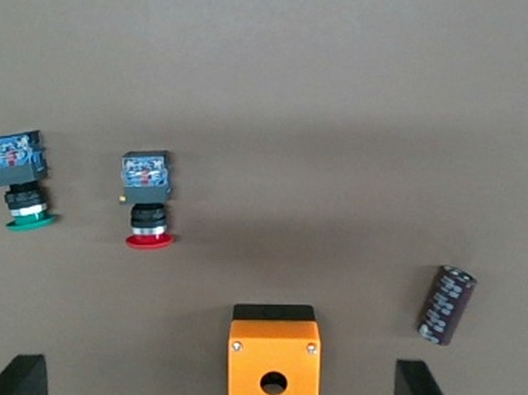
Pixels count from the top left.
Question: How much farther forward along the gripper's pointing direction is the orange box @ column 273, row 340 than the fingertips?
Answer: About 29.1 cm along the axis.

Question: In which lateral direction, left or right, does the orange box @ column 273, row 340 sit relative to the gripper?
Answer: Pretty sure it's right.

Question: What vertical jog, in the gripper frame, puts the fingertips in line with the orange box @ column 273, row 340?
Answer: Move the gripper 11.8 cm down.

